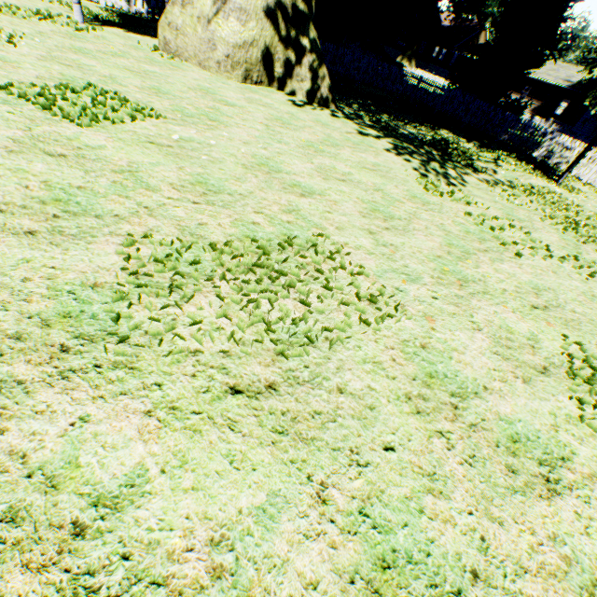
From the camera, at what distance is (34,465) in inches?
55.4

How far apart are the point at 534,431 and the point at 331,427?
1.75 meters

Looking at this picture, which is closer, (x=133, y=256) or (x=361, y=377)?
(x=361, y=377)

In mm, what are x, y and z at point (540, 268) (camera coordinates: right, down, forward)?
(3979, -498, 4906)

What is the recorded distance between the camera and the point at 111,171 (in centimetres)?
343

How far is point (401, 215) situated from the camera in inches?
193

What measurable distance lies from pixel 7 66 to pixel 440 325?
754 cm

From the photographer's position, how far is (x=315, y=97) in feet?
31.8

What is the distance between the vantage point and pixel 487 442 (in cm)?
219

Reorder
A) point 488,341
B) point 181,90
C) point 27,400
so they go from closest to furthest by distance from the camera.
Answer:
1. point 27,400
2. point 488,341
3. point 181,90

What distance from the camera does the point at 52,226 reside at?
8.36ft

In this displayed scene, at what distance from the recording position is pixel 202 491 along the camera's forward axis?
4.96 ft

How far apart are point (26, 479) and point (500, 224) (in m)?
7.16

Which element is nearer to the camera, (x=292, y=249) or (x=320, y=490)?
(x=320, y=490)

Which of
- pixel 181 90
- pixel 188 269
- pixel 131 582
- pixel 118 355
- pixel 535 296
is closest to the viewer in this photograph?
pixel 131 582

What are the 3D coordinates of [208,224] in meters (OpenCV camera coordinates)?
(-0.97, -0.80, 3.20)

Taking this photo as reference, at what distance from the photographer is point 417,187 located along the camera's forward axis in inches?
245

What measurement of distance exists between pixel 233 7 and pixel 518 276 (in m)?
9.40

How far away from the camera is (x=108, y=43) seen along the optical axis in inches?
309

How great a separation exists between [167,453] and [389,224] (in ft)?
13.3

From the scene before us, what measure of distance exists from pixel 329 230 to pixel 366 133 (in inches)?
256

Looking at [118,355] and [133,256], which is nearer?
[118,355]

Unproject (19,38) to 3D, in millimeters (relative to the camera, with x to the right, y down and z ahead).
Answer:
(-5645, -5249, 6031)
